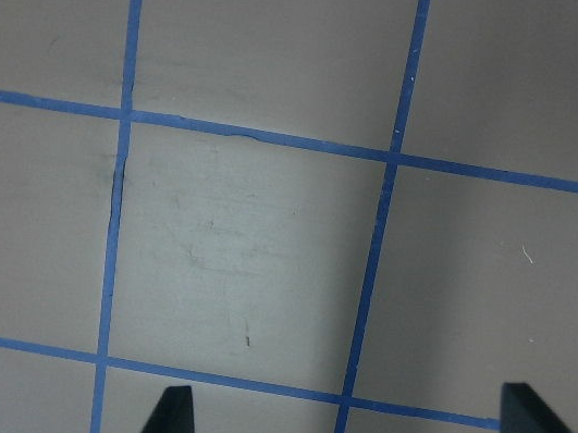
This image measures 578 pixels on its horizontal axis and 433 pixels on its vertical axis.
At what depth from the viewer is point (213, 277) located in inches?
18.71

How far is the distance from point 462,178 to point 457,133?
0.041 metres

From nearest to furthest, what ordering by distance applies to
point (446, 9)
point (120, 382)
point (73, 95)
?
point (446, 9)
point (73, 95)
point (120, 382)

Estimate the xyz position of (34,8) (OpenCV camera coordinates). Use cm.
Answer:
(-22.0, -18.0, 44.0)

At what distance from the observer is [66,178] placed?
0.466m

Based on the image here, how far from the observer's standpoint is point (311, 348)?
482 millimetres

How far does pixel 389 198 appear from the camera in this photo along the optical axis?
451 millimetres

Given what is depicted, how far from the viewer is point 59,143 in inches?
18.13

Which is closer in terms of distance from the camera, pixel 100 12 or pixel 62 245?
pixel 100 12

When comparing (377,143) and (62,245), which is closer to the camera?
(377,143)

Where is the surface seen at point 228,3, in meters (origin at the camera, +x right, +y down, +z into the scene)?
(-0.052, -0.181, 0.428)

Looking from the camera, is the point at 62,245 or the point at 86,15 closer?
the point at 86,15

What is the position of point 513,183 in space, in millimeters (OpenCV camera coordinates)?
(199, -30, 441)

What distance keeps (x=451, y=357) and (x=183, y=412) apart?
393 mm

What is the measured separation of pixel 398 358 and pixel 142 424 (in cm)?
26.3

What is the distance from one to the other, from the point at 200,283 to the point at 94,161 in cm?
14.7

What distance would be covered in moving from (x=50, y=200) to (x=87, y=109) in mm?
92

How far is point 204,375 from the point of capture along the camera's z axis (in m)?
0.495

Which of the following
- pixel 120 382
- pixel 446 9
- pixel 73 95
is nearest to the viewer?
pixel 446 9

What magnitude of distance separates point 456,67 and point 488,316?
228mm

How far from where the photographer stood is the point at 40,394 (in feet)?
1.671

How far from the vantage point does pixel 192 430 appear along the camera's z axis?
148 mm

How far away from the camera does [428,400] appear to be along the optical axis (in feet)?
1.590
